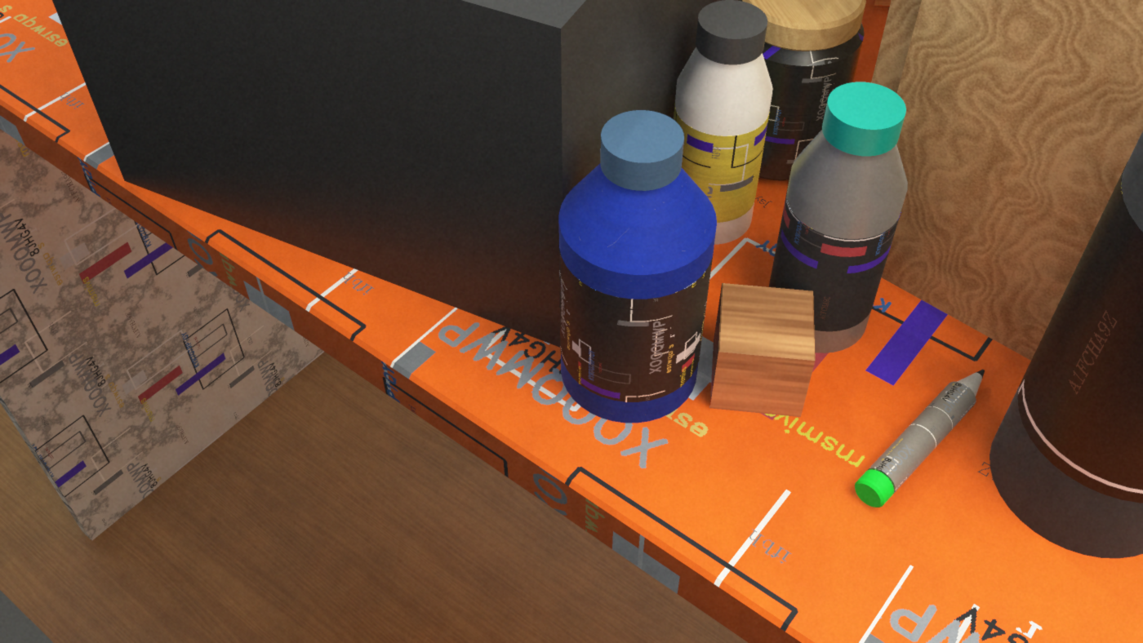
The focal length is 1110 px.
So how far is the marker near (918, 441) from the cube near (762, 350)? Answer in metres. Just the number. 0.074
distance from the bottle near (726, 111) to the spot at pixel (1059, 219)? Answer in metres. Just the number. 0.145
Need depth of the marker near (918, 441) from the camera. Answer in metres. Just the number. 0.454
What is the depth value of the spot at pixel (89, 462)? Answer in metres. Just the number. 1.330
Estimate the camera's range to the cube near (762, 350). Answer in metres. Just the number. 0.454
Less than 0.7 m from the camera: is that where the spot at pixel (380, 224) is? Yes.
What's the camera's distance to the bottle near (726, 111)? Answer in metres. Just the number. 0.490
